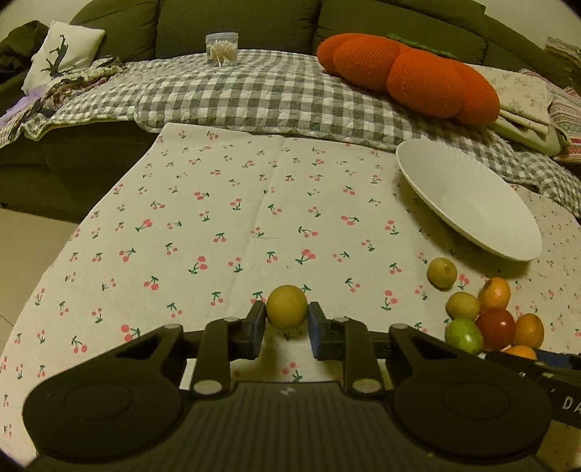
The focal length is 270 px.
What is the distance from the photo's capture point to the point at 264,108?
1.132 feet

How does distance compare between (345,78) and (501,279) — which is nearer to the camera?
(501,279)

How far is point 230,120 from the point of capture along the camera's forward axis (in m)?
0.349

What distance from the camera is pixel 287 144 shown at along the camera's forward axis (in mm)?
343

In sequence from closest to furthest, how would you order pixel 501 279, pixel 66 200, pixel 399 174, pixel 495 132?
pixel 501 279
pixel 399 174
pixel 495 132
pixel 66 200

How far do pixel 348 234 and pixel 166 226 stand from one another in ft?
0.539

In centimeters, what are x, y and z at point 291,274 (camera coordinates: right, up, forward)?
(0.4, -2.3, 20.5)

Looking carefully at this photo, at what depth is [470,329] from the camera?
15.1 cm

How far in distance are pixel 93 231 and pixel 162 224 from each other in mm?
78

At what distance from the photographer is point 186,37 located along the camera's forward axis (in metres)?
0.667

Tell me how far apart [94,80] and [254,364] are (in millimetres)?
822

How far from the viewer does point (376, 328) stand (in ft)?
0.579

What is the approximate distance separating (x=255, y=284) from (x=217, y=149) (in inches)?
8.40

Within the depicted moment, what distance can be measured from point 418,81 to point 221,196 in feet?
1.014

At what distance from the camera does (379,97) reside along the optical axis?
36.5 centimetres

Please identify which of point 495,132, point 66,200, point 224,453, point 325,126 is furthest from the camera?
point 66,200

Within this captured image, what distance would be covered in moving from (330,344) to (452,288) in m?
0.162

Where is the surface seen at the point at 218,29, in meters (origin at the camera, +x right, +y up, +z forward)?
(-0.217, 0.689, 0.648)

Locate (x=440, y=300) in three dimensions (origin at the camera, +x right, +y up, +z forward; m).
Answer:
(0.125, -0.046, 0.192)

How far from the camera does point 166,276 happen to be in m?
0.193

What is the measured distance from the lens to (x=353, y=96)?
1.166 feet

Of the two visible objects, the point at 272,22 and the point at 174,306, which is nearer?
the point at 174,306
